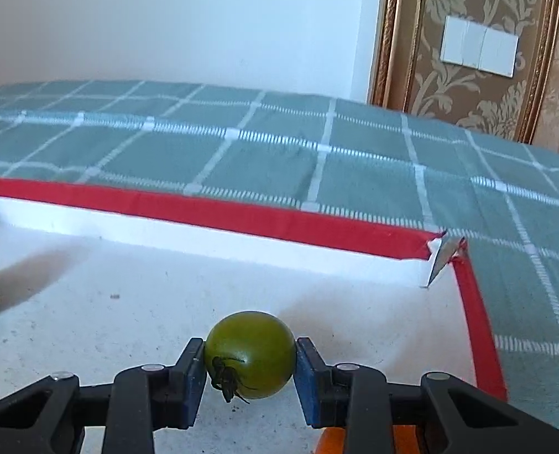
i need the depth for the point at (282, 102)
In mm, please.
The point at (282, 102) appears at a camera distance of 484 mm.
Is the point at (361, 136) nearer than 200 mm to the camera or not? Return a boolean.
false
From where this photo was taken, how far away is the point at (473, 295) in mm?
In this image, the depth of the point at (473, 295) is roughly 179 mm.
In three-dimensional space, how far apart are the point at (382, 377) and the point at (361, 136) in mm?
The distance separating the point at (382, 377) and the point at (361, 136) is roughly 357 mm.
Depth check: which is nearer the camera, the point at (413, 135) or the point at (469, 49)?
Between the point at (413, 135) and the point at (469, 49), the one closer to the camera is the point at (413, 135).
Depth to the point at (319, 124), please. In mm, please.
The point at (319, 124) sits 430 mm from the camera.
